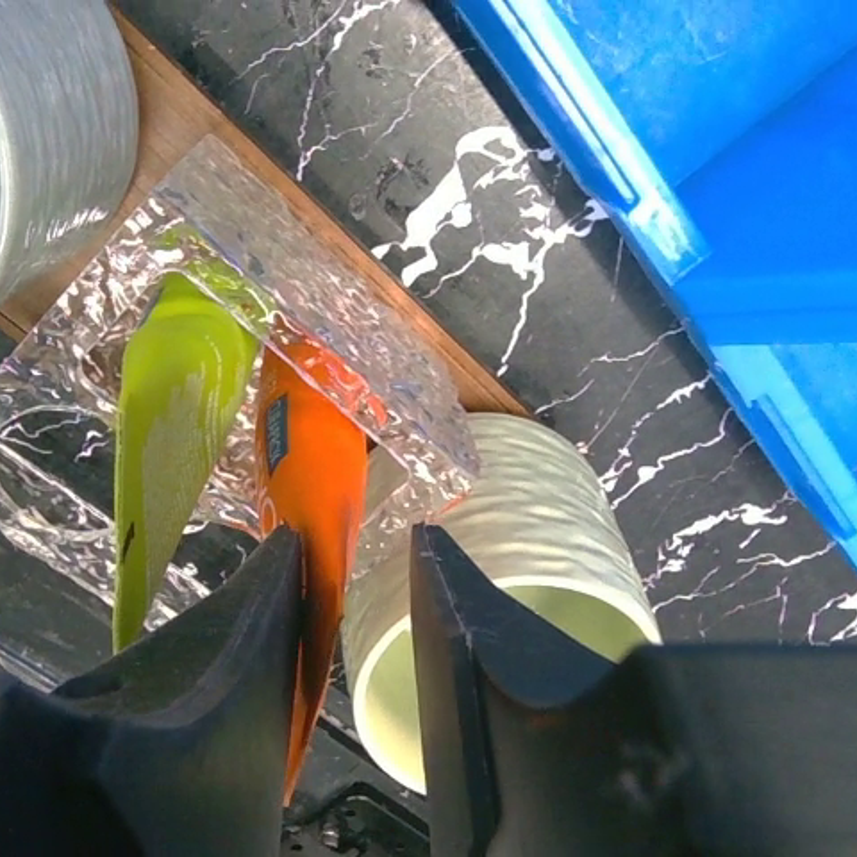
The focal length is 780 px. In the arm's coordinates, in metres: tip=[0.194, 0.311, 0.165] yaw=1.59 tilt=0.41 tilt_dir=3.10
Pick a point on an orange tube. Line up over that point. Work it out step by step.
Orange tube: pixel (311, 441)
Where the gripper would land: (326, 528)
Error right in the image ≈ -0.004 m
Error up in the image ≈ 0.007 m
Image right, in the arm's axes = (cos(yaw), sin(yaw)) = (cos(1.59), sin(1.59)) = (-0.019, 1.000)
Image up, in the arm's axes = (-sin(yaw), cos(yaw)) = (-1.000, -0.019)
Move = error right × image right + error up × image up = -0.004 × (-0.019, 1.000) + 0.007 × (-1.000, -0.019) = (-0.007, -0.004) m
New position = tip + move = (0.194, 0.311) + (-0.007, -0.004) = (0.187, 0.307) m
Distance to move = √((-0.007)² + (-0.004)²) = 0.008 m
Lined up before moving (within 0.02 m)? 0.008 < 0.02, so yes
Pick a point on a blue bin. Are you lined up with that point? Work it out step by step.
Blue bin: pixel (847, 159)
Where the gripper would land: (326, 528)
Error right in the image ≈ 0.140 m
Error up in the image ≈ 0.057 m
Image right, in the arm's axes = (cos(yaw), sin(yaw)) = (cos(1.59), sin(1.59)) = (-0.019, 1.000)
Image up, in the arm's axes = (-sin(yaw), cos(yaw)) = (-1.000, -0.019)
Move = error right × image right + error up × image up = 0.140 × (-0.019, 1.000) + 0.057 × (-1.000, -0.019) = (-0.060, 0.139) m
New position = tip + move = (0.194, 0.311) + (-0.060, 0.139) = (0.134, 0.450) m
Distance to move = √((-0.060)² + 0.139²) = 0.151 m
Lined up (within 0.02 m)? 0.151 ≥ 0.02, so no
